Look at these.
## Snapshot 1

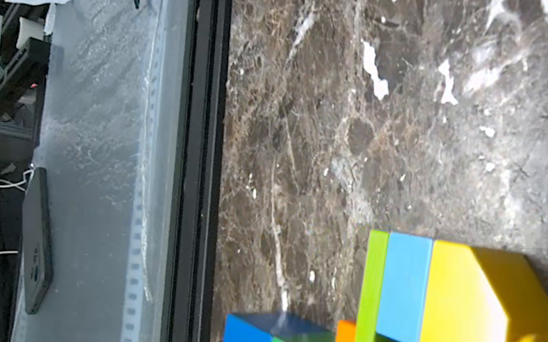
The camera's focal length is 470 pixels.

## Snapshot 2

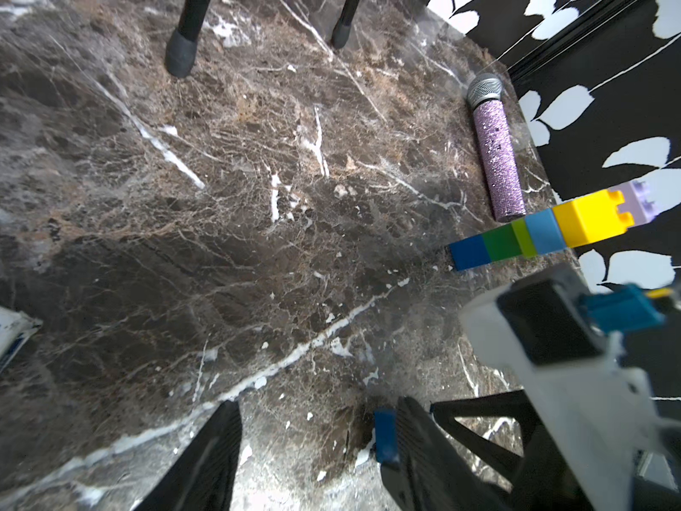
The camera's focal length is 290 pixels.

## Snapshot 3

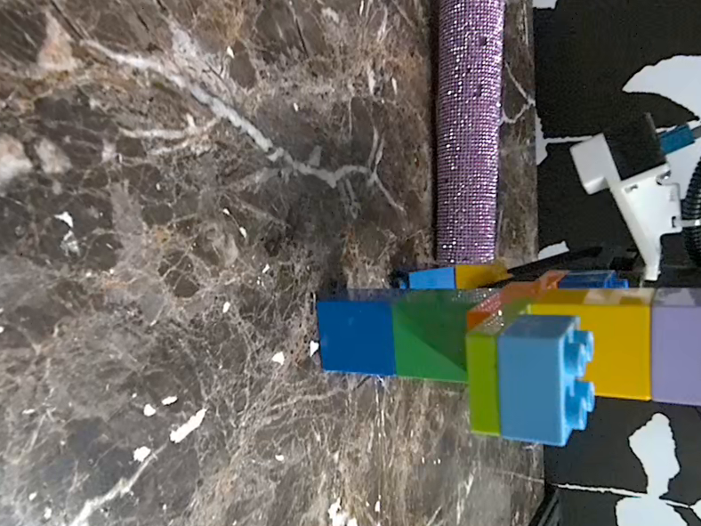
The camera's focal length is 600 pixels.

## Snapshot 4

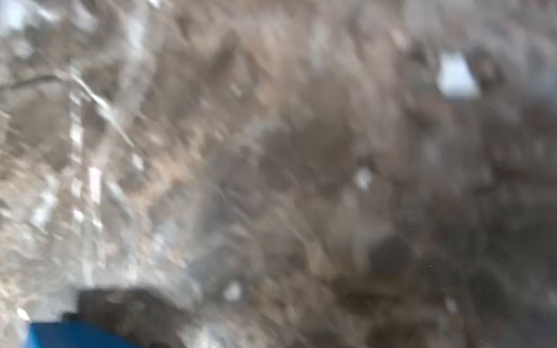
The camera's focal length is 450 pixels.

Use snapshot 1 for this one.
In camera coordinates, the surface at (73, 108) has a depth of 64.8 cm.
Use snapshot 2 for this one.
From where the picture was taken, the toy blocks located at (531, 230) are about 24.8 cm away.
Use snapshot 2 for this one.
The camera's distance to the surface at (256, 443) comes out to 16.8 cm.
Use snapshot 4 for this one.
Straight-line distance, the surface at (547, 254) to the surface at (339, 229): 3.7 cm.
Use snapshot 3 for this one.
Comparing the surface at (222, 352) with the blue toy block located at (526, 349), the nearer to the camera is the blue toy block located at (526, 349).
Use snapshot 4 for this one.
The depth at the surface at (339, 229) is 10.4 cm.
